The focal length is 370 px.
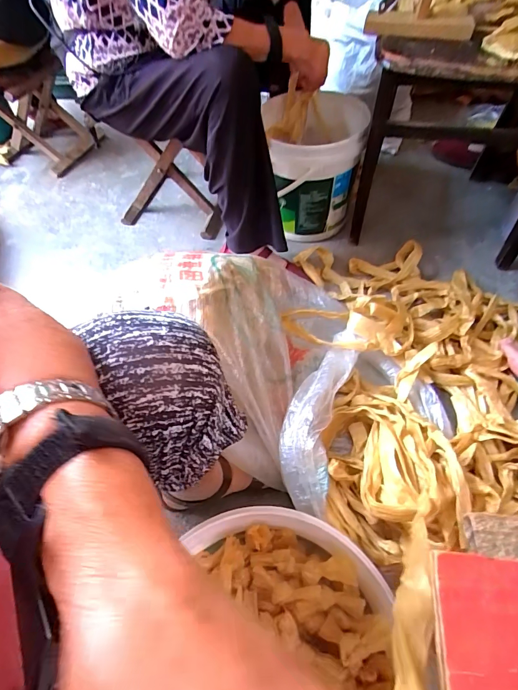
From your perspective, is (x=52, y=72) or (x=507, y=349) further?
(x=52, y=72)

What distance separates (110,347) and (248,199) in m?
0.81

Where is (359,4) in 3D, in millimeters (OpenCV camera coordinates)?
(397, -1343, 1453)

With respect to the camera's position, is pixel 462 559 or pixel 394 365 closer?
pixel 462 559

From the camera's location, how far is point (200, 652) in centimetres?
9.3

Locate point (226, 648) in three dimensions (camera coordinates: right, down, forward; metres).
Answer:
(-0.008, 0.078, 0.095)

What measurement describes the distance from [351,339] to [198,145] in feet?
1.58

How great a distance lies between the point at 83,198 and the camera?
45.51 inches

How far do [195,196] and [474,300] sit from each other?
0.74 metres

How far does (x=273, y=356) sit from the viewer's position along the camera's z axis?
65.4 cm

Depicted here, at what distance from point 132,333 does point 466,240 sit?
1051 millimetres

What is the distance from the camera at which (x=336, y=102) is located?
0.95 metres

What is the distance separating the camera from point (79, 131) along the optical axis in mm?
1317

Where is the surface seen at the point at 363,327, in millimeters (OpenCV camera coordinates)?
(206, -35, 729)

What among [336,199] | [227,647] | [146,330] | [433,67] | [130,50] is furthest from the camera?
[336,199]

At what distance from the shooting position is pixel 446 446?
0.57 metres

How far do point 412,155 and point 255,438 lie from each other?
1143mm

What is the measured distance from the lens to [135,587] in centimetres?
10.3

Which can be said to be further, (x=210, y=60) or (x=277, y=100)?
(x=277, y=100)

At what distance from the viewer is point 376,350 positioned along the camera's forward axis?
0.73 meters

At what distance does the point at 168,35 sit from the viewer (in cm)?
57.5

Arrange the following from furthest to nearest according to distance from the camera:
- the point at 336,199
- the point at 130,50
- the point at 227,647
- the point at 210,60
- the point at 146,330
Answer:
the point at 336,199 > the point at 130,50 > the point at 210,60 > the point at 146,330 > the point at 227,647

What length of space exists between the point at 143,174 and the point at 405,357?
3.358ft
